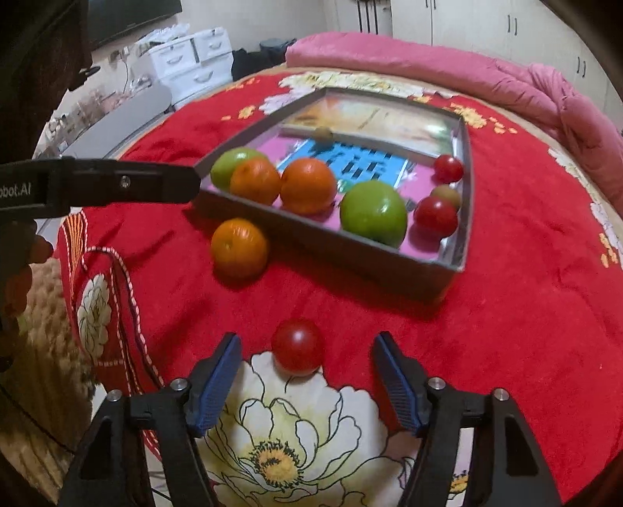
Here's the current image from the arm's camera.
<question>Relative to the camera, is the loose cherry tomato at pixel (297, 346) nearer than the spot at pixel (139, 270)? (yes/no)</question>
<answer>yes</answer>
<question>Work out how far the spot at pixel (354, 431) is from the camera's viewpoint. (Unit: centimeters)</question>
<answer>10.0</answer>
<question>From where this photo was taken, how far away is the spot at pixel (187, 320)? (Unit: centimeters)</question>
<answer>14.8</answer>
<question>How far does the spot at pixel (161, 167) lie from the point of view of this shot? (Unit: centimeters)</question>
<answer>8.5</answer>
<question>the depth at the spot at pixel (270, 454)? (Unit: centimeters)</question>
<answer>10.0</answer>
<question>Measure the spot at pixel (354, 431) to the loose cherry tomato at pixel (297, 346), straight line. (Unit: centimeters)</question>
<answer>5.4</answer>
